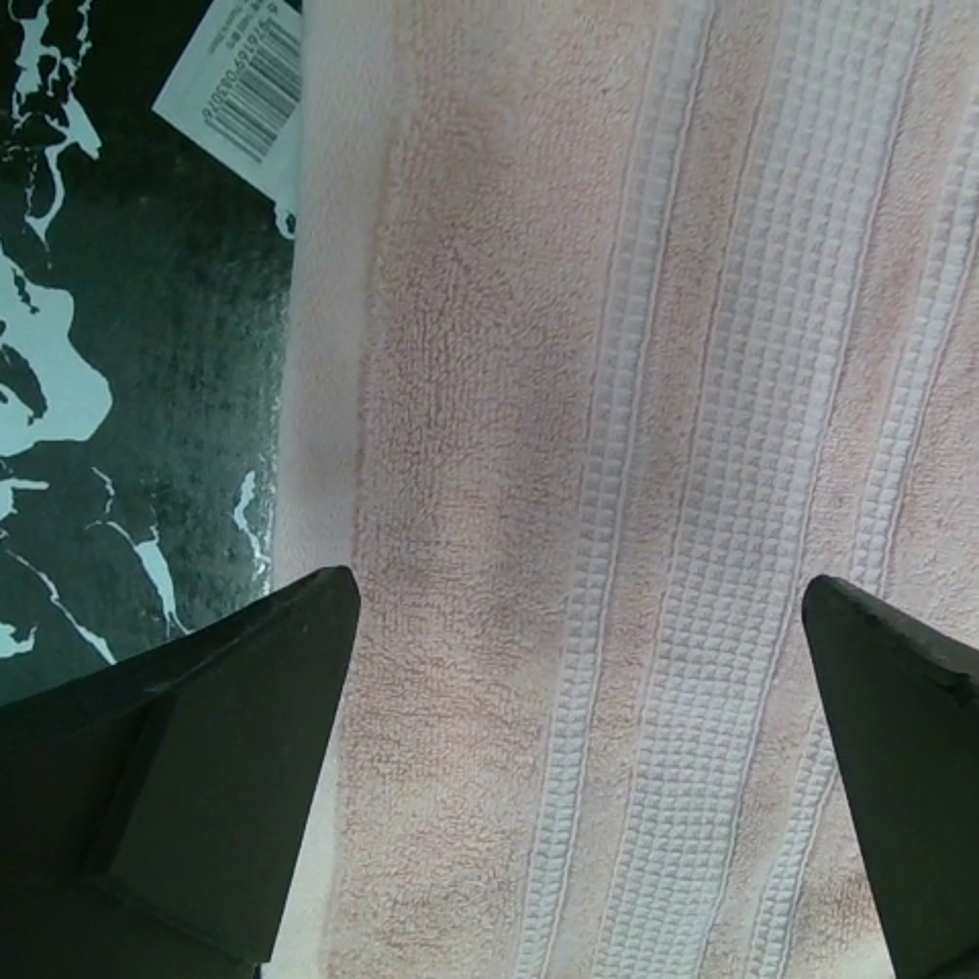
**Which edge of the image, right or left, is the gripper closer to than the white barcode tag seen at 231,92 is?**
right

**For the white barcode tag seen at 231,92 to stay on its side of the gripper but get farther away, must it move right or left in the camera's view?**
left

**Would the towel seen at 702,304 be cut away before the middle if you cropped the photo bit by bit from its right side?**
yes

